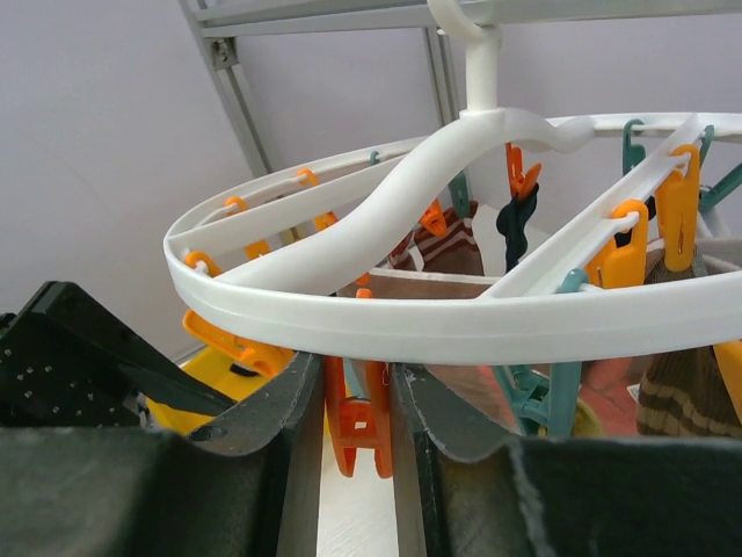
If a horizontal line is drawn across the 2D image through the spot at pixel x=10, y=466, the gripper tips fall above it.
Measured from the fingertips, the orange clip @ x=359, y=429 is 1.1 inches away.
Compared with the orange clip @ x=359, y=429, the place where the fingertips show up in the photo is higher.
